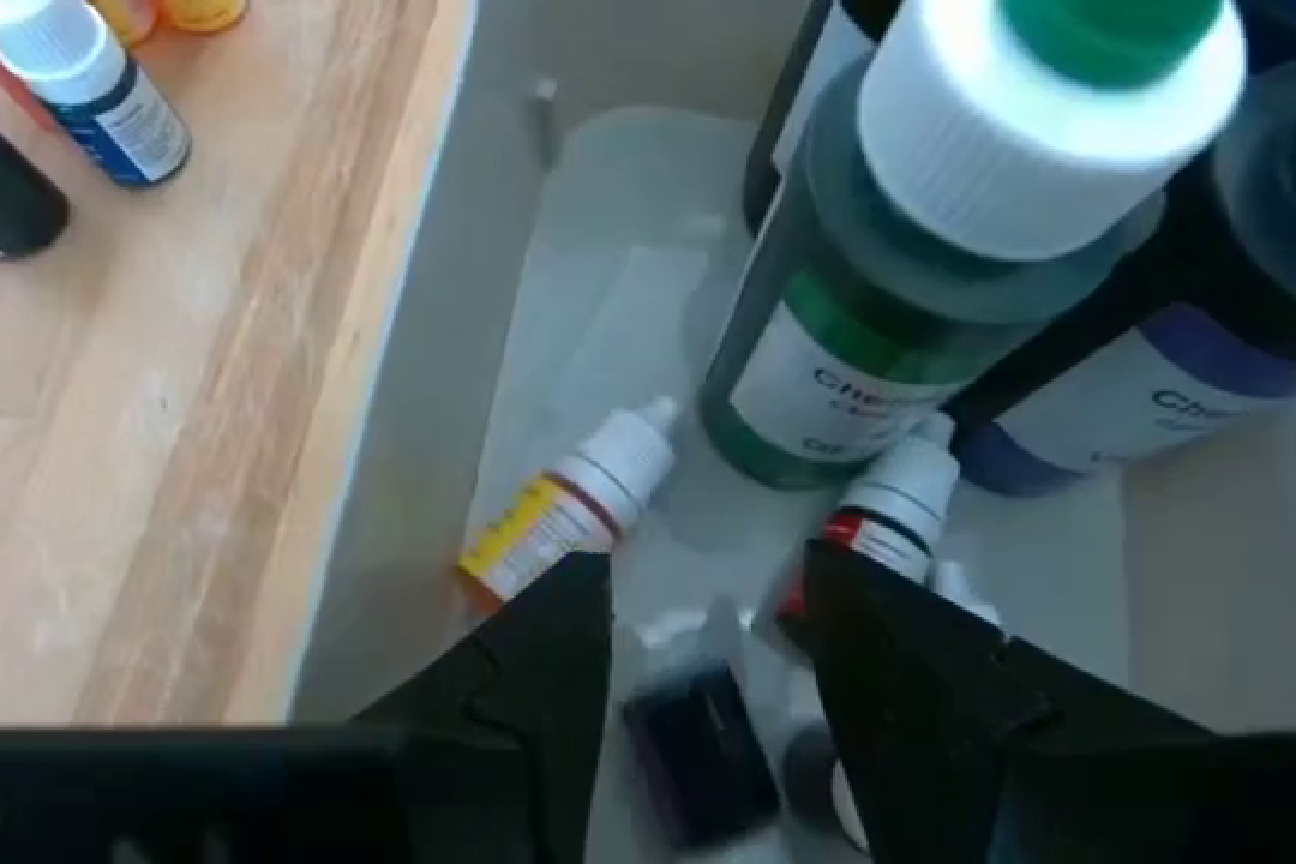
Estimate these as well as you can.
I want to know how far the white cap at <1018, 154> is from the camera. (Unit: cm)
6.1 cm
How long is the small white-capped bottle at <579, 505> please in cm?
4.3 cm
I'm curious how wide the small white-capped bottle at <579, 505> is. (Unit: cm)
1.6 cm
